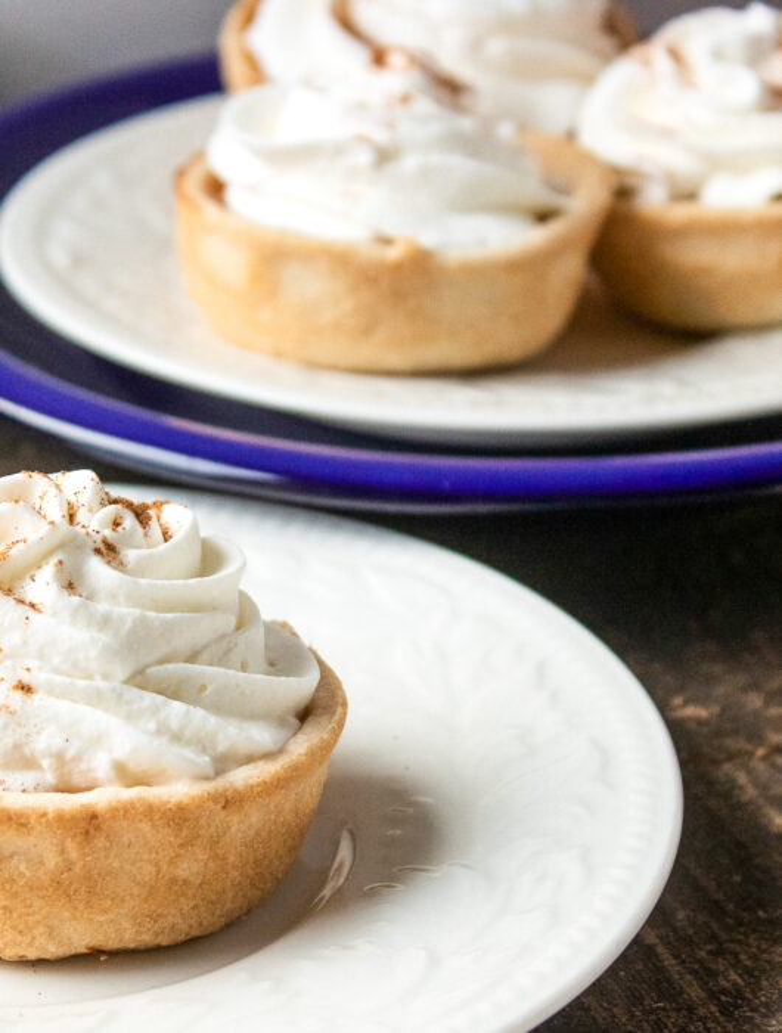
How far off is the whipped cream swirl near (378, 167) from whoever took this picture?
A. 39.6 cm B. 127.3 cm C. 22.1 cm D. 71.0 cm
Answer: A. 39.6 cm
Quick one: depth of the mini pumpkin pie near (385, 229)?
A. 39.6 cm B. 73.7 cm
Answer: A. 39.6 cm
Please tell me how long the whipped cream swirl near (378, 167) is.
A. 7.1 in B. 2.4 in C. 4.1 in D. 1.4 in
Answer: B. 2.4 in
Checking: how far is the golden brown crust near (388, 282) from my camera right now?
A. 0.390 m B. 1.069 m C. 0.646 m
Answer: A. 0.390 m
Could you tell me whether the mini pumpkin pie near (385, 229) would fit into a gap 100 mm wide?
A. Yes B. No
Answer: A. Yes
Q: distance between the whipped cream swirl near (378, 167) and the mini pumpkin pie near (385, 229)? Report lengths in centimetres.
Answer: 1.1 cm
